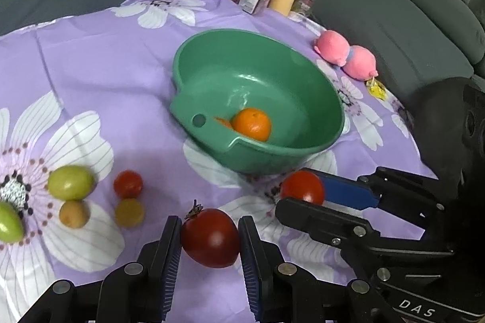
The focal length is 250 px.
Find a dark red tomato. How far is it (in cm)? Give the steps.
Position in the image: (128, 184)
Opposite edges: (128, 170), (128, 198)
Size in the image = 198 - 170 = 28 px
True size ≈ 2.6 cm
Depth = focal length × true size / size in the image = 250 × 2.6 / 28 = 23.2 cm
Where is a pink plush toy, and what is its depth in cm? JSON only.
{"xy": [360, 65], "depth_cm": 50.2}
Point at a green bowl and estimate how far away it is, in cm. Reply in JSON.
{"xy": [225, 71], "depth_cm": 33.5}
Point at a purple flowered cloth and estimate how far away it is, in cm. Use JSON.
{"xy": [41, 98], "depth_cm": 24.0}
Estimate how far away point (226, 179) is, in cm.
22.5
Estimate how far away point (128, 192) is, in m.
0.21
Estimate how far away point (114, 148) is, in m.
0.24
